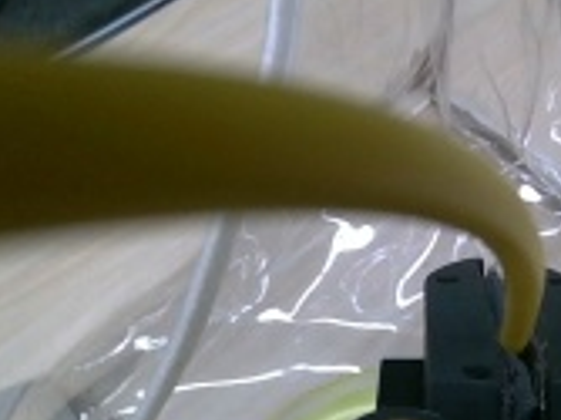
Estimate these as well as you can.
Tell me whether point (x=327, y=317) is closer to the camera than point (x=414, y=31). -> yes
how far point (x=52, y=374) from point (x=273, y=243)
Roughly is fine. Tell me briefly. -> 5 inches or so.
How far is point (x=414, y=31) located from point (x=169, y=290)? Roughly is fine. Tell me briefly. -> Roughly 8 inches in a straight line.
How far into the scene is point (x=290, y=283), counting from the camera? Roughly is fine. Tell me briefly. -> 14 inches or so.
How far is point (x=273, y=243) from me, looking through this camera? Roughly is fine. Tell me briefly. -> Close to 14 inches.
If I drew a straight line from point (x=173, y=357) to point (x=327, y=317), how long would it be? Roughly is fine. Tell me briefly. -> Just about 3 inches.
What distance separates point (x=169, y=290) from the camera? Roughly is fine. Answer in a sentence. -> I'd estimate 14 inches.
